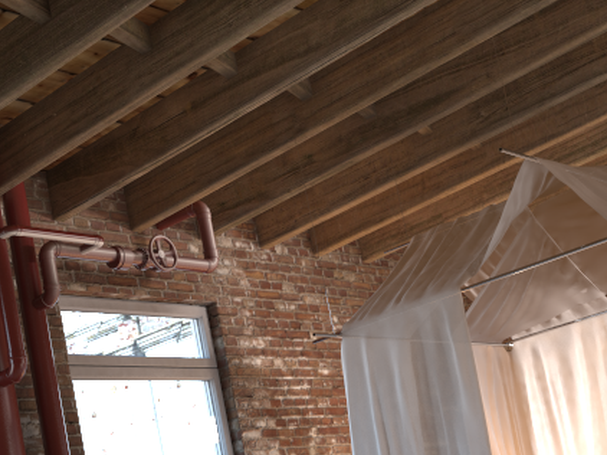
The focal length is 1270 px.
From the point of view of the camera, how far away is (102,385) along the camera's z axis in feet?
23.4

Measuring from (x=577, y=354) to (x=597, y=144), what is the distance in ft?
4.77

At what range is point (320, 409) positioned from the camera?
844cm

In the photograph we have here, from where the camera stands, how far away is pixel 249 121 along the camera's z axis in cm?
709

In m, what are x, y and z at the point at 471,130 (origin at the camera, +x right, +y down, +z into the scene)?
(0.98, -0.56, 7.58)

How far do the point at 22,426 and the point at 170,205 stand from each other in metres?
1.62

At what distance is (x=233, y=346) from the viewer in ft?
26.1

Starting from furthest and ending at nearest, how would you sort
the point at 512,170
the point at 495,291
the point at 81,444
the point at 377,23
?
the point at 512,170 → the point at 495,291 → the point at 81,444 → the point at 377,23

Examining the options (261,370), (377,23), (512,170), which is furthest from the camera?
(512,170)

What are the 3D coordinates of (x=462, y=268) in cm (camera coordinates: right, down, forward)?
(81, 21, 648)

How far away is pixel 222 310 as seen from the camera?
800cm

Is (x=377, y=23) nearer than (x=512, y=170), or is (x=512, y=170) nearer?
(x=377, y=23)

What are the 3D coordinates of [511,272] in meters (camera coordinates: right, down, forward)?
(0.98, 0.22, 6.02)

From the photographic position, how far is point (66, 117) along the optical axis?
6.25 m

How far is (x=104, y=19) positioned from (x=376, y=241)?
4.41 metres

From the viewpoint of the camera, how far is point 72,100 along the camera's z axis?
245 inches

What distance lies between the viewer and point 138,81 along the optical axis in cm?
596

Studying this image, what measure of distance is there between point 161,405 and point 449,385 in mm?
2021

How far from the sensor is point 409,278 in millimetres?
6714

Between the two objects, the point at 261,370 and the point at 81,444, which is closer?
the point at 81,444

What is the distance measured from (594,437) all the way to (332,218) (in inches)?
96.4

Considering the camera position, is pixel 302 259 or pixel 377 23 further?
pixel 302 259

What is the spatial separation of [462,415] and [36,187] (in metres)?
2.72
